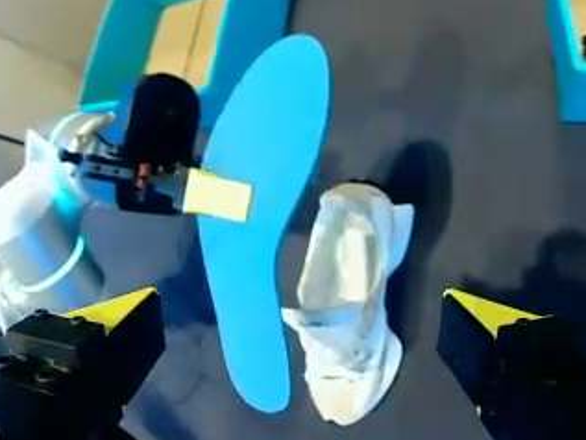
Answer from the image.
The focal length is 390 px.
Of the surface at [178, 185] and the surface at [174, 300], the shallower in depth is the surface at [178, 185].
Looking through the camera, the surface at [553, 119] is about 36.9 cm away.
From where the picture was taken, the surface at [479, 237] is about 40.9 cm away.
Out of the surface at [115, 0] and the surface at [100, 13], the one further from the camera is the surface at [100, 13].
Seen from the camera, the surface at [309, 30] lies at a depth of 55.4 cm.
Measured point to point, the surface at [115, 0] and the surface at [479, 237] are 78.0 cm apart.
